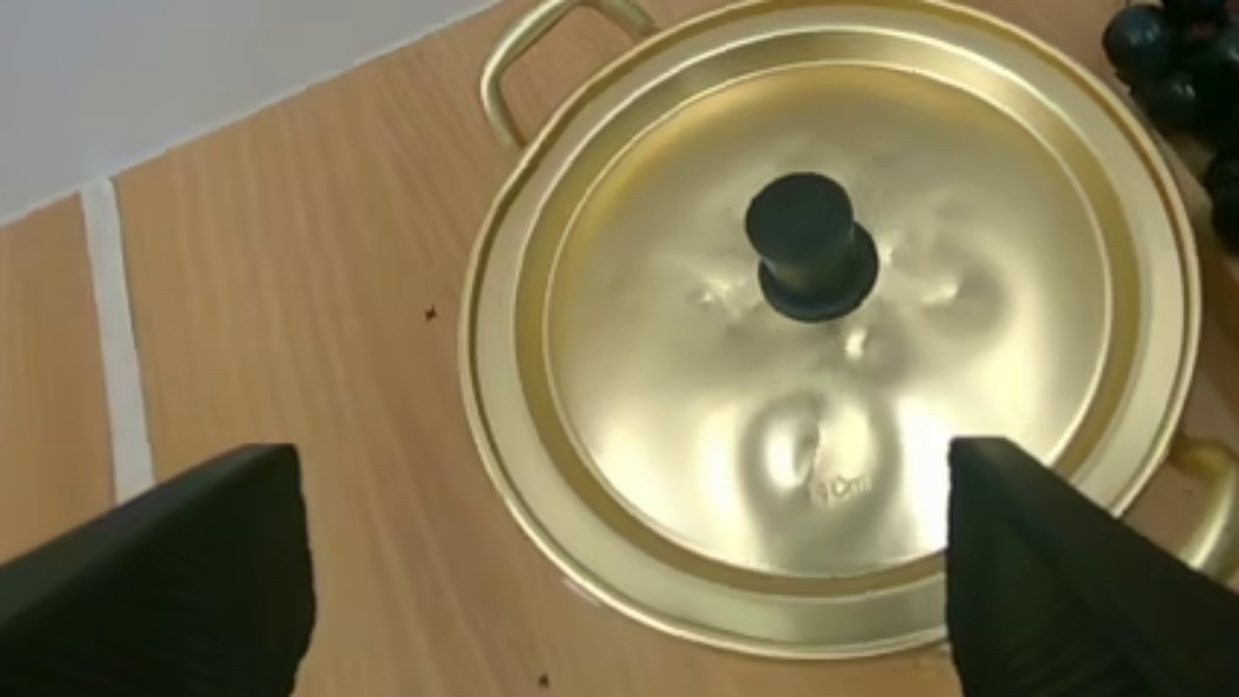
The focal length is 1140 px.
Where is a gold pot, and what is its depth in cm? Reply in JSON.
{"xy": [832, 316], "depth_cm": 25.5}
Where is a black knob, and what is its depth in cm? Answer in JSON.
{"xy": [814, 240], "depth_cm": 24.2}
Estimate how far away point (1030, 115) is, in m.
0.28
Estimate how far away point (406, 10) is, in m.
0.42
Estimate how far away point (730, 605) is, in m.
0.23
